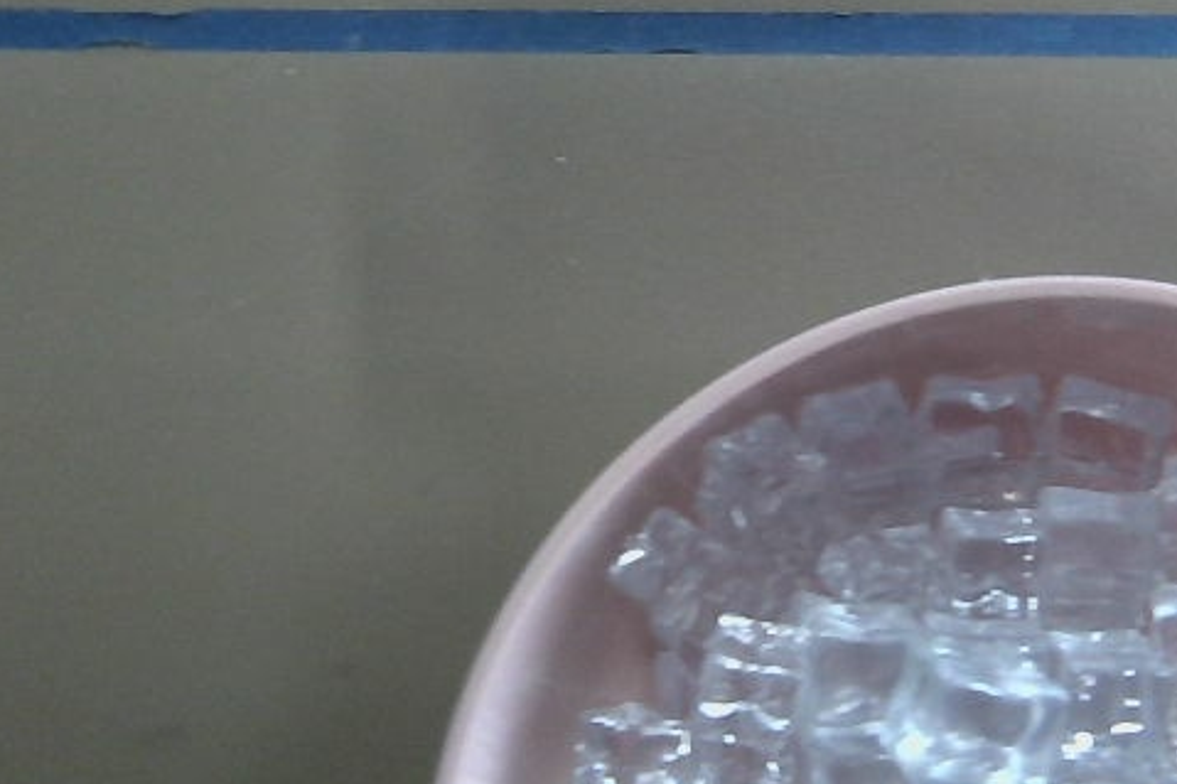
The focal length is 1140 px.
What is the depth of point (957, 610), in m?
0.23
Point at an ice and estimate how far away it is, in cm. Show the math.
Pixel: (1106, 433)
Edges: (1048, 427), (1164, 444)
Size in pixels = sqrt((1164 - 1048)^2 + (444 - 427)^2) = 117 px
Physical size: about 2.4 cm
Distance = focal length * physical size / size in pixels = 1140 * 2.4 / 117 = 23.4 cm
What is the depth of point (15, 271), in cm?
28.0
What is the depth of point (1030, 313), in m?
0.19
